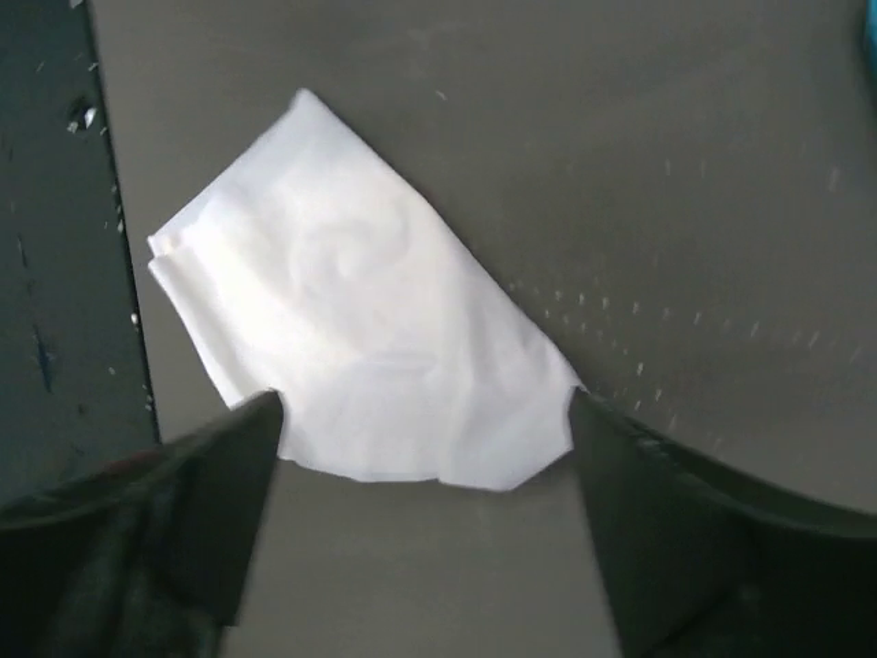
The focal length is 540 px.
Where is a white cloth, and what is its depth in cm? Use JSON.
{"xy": [318, 284], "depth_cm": 29.3}
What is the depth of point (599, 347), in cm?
27.6
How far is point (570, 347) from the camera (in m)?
0.277
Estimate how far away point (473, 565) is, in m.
0.287
